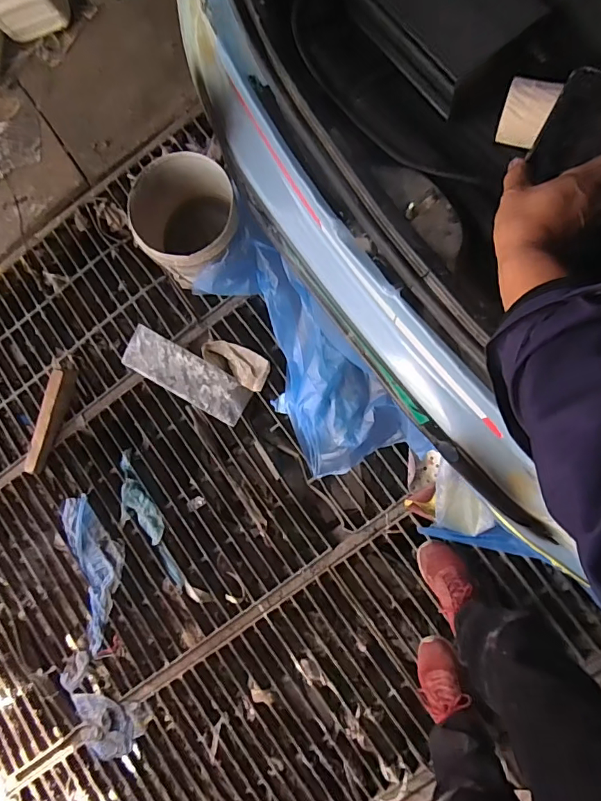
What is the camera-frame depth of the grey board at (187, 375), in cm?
134.8
